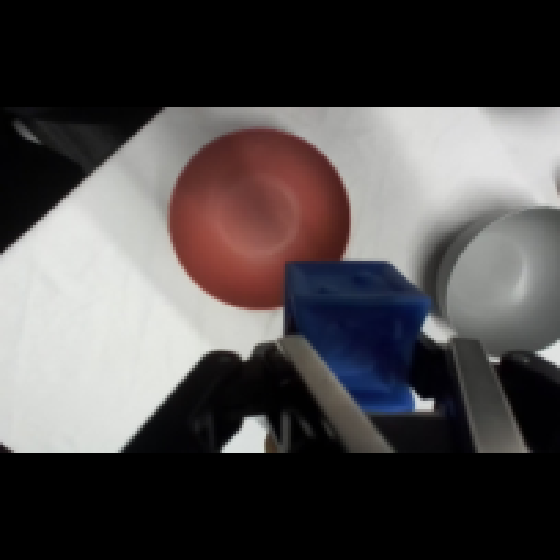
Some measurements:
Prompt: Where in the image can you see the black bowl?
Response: I'd need a view that shows the black bowl, and this one doesn't.

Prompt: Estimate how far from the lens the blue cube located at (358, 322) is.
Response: About 124 mm.

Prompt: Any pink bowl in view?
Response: Yes.

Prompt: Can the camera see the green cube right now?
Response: No.

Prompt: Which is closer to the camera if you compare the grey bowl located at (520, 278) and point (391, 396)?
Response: Point (391, 396).

